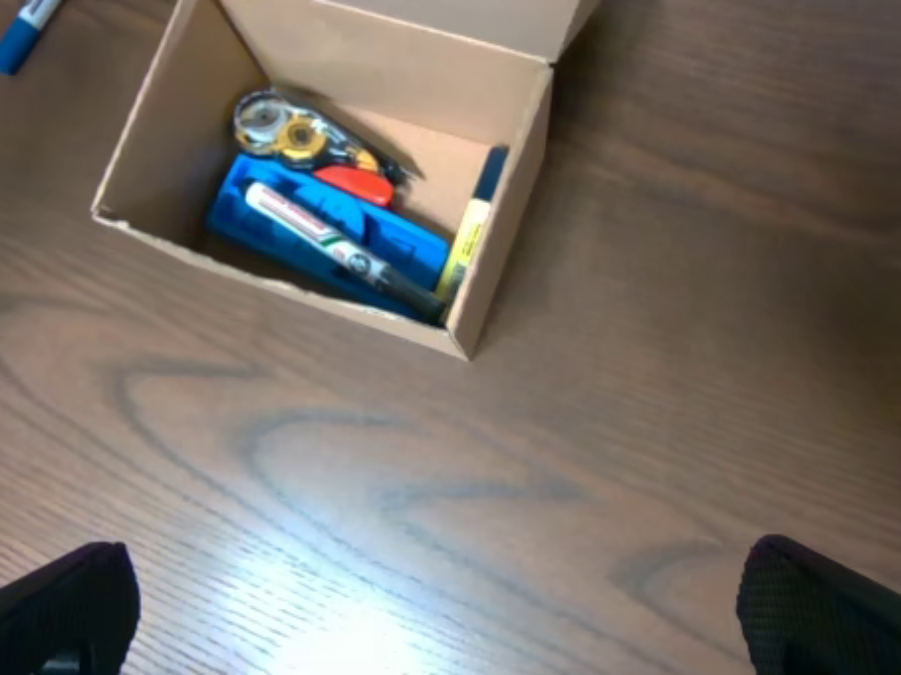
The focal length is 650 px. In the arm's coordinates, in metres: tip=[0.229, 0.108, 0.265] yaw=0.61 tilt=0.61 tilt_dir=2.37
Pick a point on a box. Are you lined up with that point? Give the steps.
Box: pixel (421, 66)
Where the gripper would land if lowered straight down: (496, 495)
Gap right in the image ≈ -0.033 m
Gap up in the image ≈ 0.224 m
Image right, in the arm's axes = (cos(yaw), sin(yaw)) = (cos(0.61), sin(0.61)) = (0.820, 0.573)
Image up, in the arm's axes = (-sin(yaw), cos(yaw)) = (-0.573, 0.820)
Move = gap right × image right + gap up × image up = -0.033 × (0.820, 0.573) + 0.224 × (-0.573, 0.820) = (-0.155, 0.165) m
Goal = tip + move = (0.229, 0.108) + (-0.155, 0.165) = (0.074, 0.273) m
Distance to move = √((-0.155)² + 0.165²) = 0.226 m
Lined up (within 0.02 m)? 0.226 ≥ 0.02, so no
